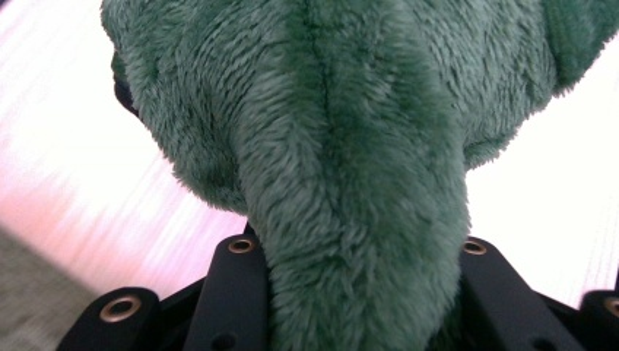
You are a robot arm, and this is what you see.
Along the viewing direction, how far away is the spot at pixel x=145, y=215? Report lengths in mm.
254
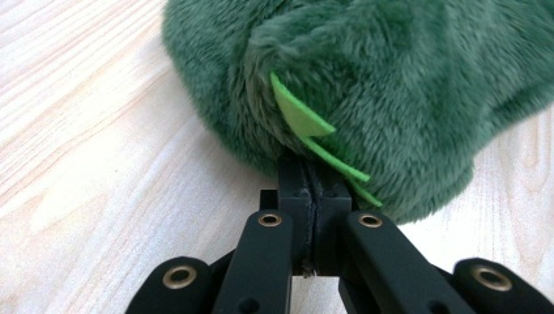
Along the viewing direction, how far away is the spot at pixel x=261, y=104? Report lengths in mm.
78
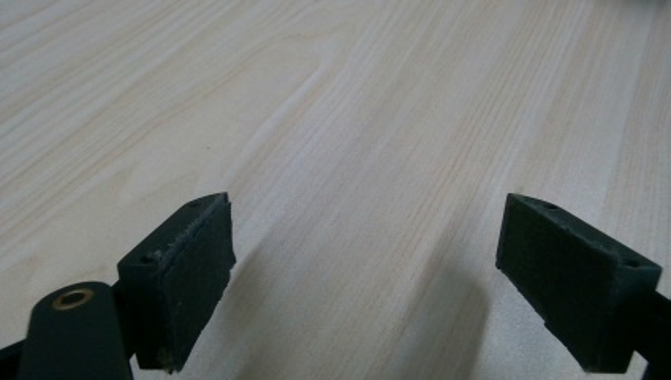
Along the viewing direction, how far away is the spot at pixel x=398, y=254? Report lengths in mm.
112
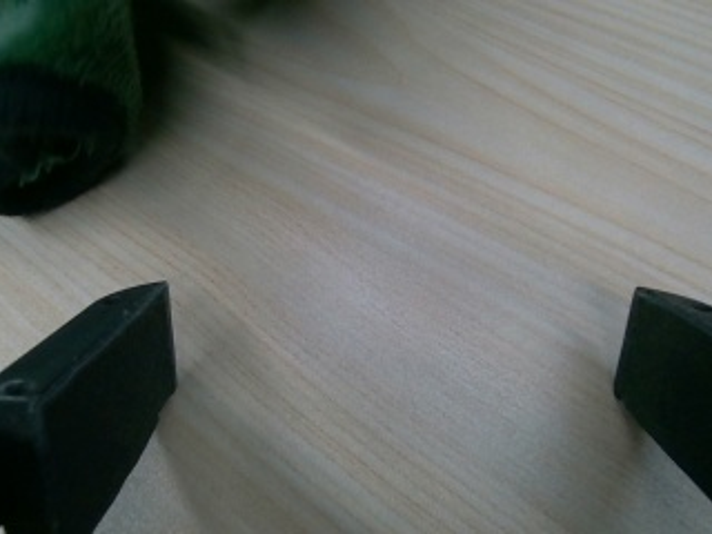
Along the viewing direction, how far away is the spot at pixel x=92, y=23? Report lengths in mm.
98
